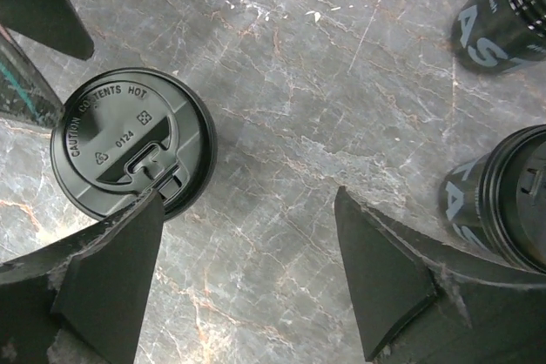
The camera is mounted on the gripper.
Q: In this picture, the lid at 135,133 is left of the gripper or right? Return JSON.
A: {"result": "left"}
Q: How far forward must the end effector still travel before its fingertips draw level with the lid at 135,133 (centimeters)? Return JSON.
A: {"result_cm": 5.4}
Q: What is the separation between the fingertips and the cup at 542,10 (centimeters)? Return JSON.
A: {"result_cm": 19.9}
